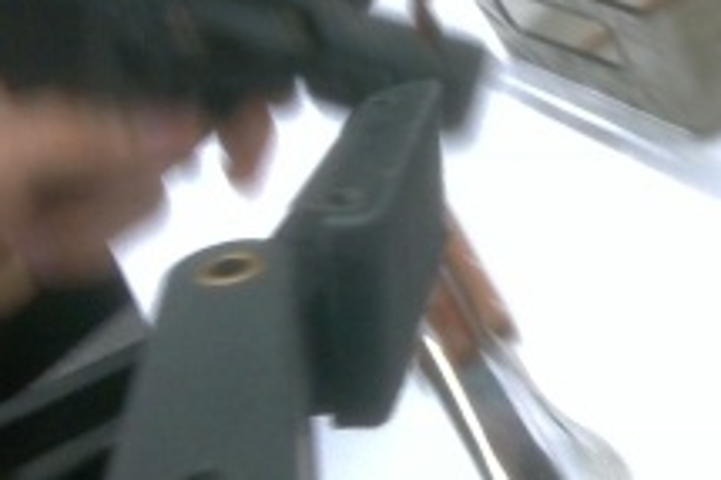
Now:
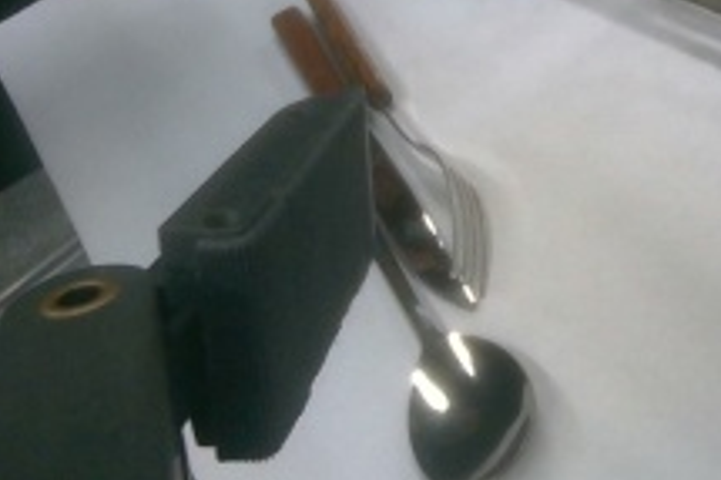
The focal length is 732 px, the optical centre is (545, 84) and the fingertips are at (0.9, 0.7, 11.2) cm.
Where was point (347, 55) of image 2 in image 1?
[462, 279]
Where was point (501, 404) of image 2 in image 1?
out of view
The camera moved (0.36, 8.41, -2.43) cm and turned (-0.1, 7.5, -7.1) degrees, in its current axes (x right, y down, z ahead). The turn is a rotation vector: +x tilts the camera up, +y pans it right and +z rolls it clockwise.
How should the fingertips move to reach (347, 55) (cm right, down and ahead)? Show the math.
In image 1: (462, 279)
Lens distortion: small
With the camera's turn undone = (462, 279) rotated by (0.1, -7.5, 7.1) degrees = (339, 265)
Shift in y = 265 − 55 = 210 px
Pixels from centre = 265 − 84 = 181 px
Depth = (focal length × move down − pixels from centre × move ahead) / shift = (732 × 8.41 − 181 × (-2.43)) / 210 = (6156.12 − (-439.83)) / 210 = 6595.95 / 210 = 31.4 cm
Right of the camera = (x − centre x) × depth / focal length = (347 − 545) × 31.4 / 732 = -8.5 cm
Down from the camera = (y − centre y) × depth / focal length = (55 − 84) × 31.4 / 732 = -1.2 cm
From the fingertips = (right, down, depth) − fingertips = (-8.5, -1.2, 31.4) − (0.9, 0.7, 11.2) = (-9.4, -1.9, 20.2) cm
Between the fingers? no
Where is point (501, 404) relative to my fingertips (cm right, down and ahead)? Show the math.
In image 1: out of view, so can't triangulate
Estimated depth ≈ 19.1 cm
Right of the camera = (x − centre x) × depth / focal length = (501 − 545) × 19.1 / 732 = -1.1 cm
Down from the camera = (y − centre y) × depth / focal length = (404 − 84) × 19.1 / 732 = 8.3 cm
From the fingertips = (right, down, depth) − fingertips = (-1.1, 8.3, 19.1) − (0.9, 0.7, 11.2) = (-2.0, 7.6, 7.9) cm
Between the fingers? no
